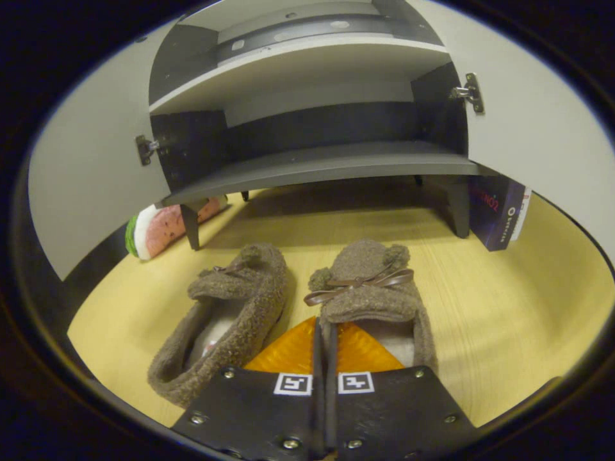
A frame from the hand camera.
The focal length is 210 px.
### Check whether pixel column 298, row 82 lies at a greater depth than the open shoe cabinet seen at column 323, row 169. Answer yes or no.
yes

### Check whether the dark box seen at column 498, row 207 lies at a greater depth than pixel column 163, row 165. Answer yes or no.
no

### Check whether pixel column 428, row 223 lies at a greater depth than pixel column 336, row 319. Answer yes or no.
yes

### Check whether pixel column 389, row 231 lies at a greater depth than pixel column 314, row 196. Answer yes or no.
no

### Guess how far pixel column 314, row 209 is from the lens. No need to be exact. Tell me briefly.
It's 383 mm away.

### How far apart are the open shoe cabinet seen at column 323, row 169 and the dark box seen at column 498, row 207 in real space, point to point? No need to be exact. Tell me briefly.
Straight line: 224 mm.

### How far would I have to move to get from pixel column 314, row 196 to pixel column 163, row 165 in a straight line? No need to be exact. Tell me briefly.
About 319 mm.

### Taking depth into account, what's the distance between pixel column 428, row 223 and pixel column 298, row 82? No need to be exact. Tell me briefly.
That's roughly 403 mm.

